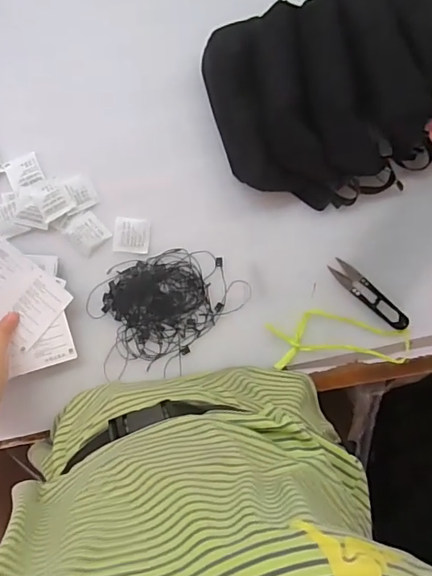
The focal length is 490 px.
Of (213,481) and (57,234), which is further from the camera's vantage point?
(57,234)

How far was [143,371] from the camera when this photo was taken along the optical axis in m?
0.552

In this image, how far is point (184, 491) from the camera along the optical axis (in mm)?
290

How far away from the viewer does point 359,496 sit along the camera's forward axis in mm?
419

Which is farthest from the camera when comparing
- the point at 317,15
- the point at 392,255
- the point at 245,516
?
the point at 392,255

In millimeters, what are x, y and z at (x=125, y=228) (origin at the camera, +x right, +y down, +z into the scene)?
(-105, -66, 554)

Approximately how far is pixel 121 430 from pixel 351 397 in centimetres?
45.5

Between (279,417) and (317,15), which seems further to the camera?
(317,15)

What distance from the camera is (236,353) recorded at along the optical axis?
0.559 m

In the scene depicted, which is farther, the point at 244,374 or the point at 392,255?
the point at 392,255

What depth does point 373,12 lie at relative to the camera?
0.499 metres

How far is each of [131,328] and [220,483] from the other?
285 millimetres

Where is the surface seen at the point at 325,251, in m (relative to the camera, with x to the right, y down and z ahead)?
(0.121, -0.039, 0.559)

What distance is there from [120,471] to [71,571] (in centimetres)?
10.0

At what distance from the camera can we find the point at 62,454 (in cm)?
43.4

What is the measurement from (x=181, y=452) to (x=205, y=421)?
0.047 metres

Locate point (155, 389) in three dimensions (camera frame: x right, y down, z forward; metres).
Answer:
(-0.057, 0.096, 0.447)

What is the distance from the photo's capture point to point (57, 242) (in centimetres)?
54.9

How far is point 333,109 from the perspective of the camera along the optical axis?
50.6cm

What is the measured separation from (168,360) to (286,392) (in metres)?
0.144

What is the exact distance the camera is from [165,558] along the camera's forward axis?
239 mm

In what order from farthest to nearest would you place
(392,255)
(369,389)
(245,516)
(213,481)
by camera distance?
(369,389), (392,255), (213,481), (245,516)

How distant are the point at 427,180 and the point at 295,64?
0.189m
